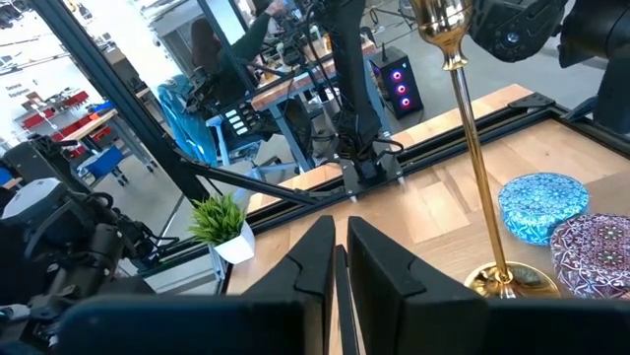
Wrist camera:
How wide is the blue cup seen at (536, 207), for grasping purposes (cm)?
6.7 cm
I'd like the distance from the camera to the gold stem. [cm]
17.9 cm
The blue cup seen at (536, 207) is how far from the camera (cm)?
25.7 cm
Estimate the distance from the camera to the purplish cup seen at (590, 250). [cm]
21.3 cm
